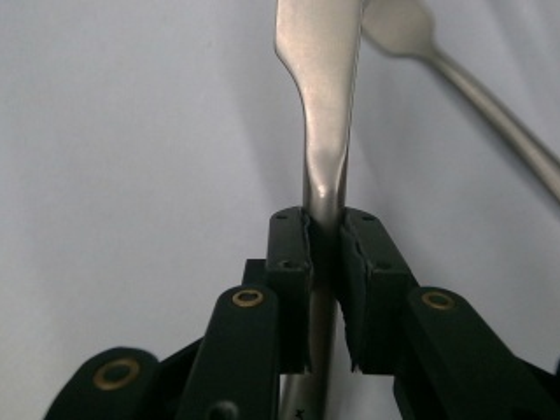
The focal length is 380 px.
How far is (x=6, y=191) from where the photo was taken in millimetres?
145

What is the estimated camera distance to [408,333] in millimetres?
67

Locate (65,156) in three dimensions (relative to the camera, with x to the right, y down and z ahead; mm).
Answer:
(-81, -20, 145)

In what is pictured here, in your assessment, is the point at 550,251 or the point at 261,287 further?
the point at 550,251

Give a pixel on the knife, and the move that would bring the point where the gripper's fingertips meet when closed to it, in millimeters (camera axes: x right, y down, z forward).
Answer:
(324, 132), offset (1, -25, -21)

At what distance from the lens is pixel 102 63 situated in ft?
0.484

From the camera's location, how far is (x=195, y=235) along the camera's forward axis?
13.6 centimetres

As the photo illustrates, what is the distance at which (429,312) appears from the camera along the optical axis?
2.56 inches

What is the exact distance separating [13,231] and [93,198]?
0.034 meters

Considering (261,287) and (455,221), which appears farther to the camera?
(455,221)

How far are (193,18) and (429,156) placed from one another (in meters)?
0.102

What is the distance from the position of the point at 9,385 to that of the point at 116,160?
3.52 inches

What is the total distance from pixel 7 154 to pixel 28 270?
0.151ft

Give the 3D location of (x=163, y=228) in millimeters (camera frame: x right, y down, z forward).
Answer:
(-42, 7, 137)

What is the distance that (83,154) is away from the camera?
144 mm

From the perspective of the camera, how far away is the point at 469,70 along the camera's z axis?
13.3 centimetres

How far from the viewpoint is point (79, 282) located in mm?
138

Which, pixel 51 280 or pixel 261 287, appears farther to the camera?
pixel 51 280
